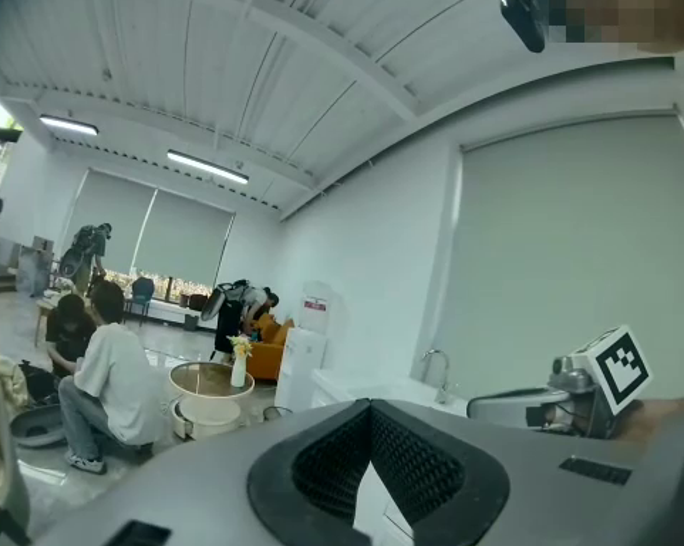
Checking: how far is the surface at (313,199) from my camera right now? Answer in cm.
Approximately 374.2 centimeters.
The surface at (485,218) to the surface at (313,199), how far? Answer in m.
Straight line: 3.041 meters.
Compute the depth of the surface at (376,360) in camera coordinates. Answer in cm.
142.7 centimeters or so.
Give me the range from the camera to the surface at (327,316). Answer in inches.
Approximately 81.6 inches.
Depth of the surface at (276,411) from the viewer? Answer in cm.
About 144.8 centimeters from the camera.
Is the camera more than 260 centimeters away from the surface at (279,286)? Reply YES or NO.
YES
